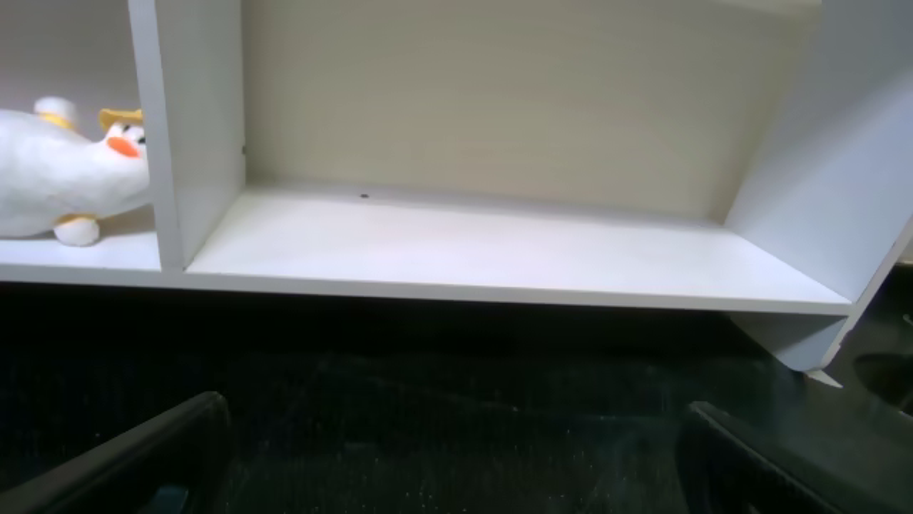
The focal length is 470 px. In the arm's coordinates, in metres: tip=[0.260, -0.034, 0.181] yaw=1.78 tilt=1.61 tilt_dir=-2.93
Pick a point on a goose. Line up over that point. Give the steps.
Goose: pixel (64, 172)
Spot straight below the gripper: below the picture
Gap right in the picture: about -0.246 m
Gap up in the picture: about 0.208 m
Picture right, in the arm's axes = (cos(yaw), sin(yaw)) = (cos(1.78), sin(1.78)) = (-0.208, 0.978)
Picture up, in the arm's axes = (-sin(yaw), cos(yaw)) = (-0.978, -0.208)
Move = gap right * picture right + gap up * picture up = -0.246 * (-0.208, 0.978) + 0.208 * (-0.978, -0.208) = (-0.152, -0.284) m
Goal = tip + move = (0.260, -0.034) + (-0.152, -0.284) = (0.108, -0.318) m
Distance to move = sqrt((-0.152)^2 + (-0.284)^2) = 0.322 m
Lined up before moving (within 0.02 m)? 0.322 >= 0.02, so no
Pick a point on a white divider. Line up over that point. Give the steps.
White divider: pixel (193, 130)
Spot straight below the gripper: below the picture
Gap right in the picture: about -0.171 m
Gap up in the picture: about 0.224 m
Picture right, in the arm's axes = (cos(yaw), sin(yaw)) = (cos(1.78), sin(1.78)) = (-0.208, 0.978)
Picture up, in the arm's axes = (-sin(yaw), cos(yaw)) = (-0.978, -0.208)
Move = gap right * picture right + gap up * picture up = -0.171 * (-0.208, 0.978) + 0.224 * (-0.978, -0.208) = (-0.184, -0.214) m
Goal = tip + move = (0.260, -0.034) + (-0.184, -0.214) = (0.076, -0.248) m
Distance to move = sqrt((-0.184)^2 + (-0.214)^2) = 0.282 m
Lined up before moving (within 0.02 m)? 0.282 >= 0.02, so no
